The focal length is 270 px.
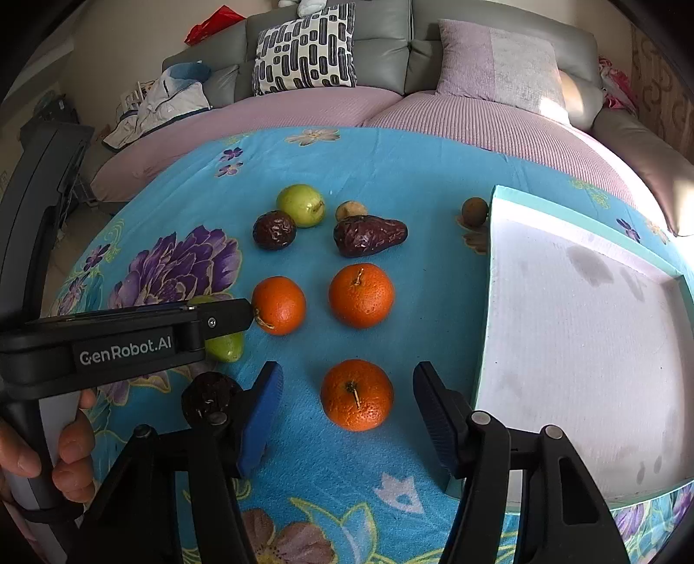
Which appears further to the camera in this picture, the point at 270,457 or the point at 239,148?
the point at 239,148

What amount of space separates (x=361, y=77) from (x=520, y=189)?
793 millimetres

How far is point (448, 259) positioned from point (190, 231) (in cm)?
25.2

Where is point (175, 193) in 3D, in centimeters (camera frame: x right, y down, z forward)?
(-24.6, -15.2, 30.5)

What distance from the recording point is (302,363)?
150mm

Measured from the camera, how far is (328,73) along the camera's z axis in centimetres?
61.5

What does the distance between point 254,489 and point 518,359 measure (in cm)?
16.6

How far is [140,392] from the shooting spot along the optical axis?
5.52 inches

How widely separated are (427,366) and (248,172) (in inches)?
12.72

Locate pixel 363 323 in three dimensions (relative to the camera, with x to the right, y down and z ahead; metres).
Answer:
(0.010, 0.014, 0.149)

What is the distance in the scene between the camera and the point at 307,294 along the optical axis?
179 mm

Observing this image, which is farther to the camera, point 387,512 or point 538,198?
point 538,198

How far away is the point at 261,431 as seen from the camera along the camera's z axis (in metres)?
0.082

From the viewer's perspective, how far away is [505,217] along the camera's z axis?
201 millimetres

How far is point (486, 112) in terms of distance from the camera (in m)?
0.412

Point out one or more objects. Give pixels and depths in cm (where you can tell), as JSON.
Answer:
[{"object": "orange", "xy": [357, 395], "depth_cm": 11.3}, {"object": "tray", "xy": [578, 347]}]

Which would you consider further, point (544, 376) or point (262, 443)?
point (544, 376)

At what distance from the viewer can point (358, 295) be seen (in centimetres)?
14.5
